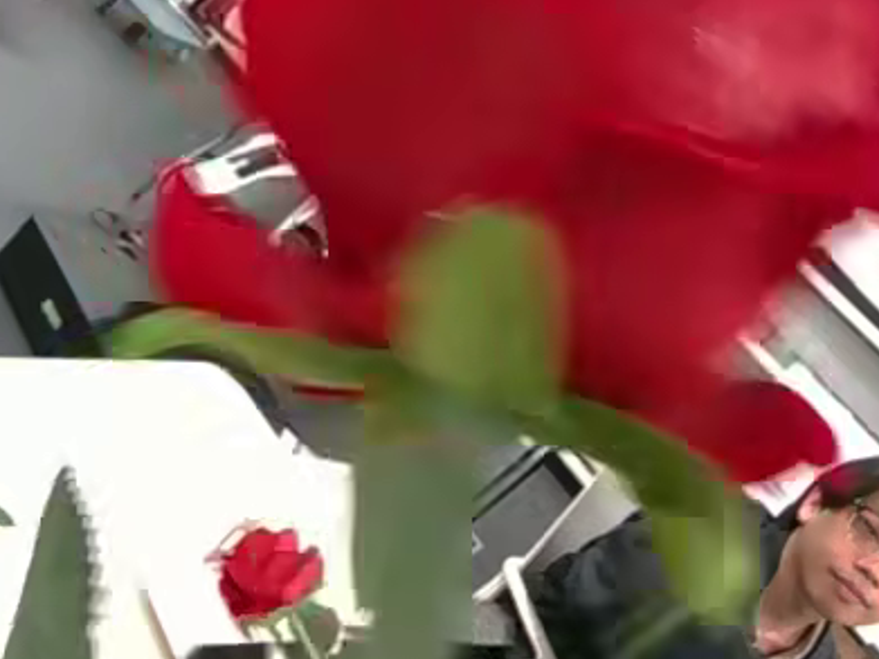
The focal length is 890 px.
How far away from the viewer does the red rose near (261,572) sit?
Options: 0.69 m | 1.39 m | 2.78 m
0.69 m
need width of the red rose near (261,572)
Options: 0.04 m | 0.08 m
0.08 m
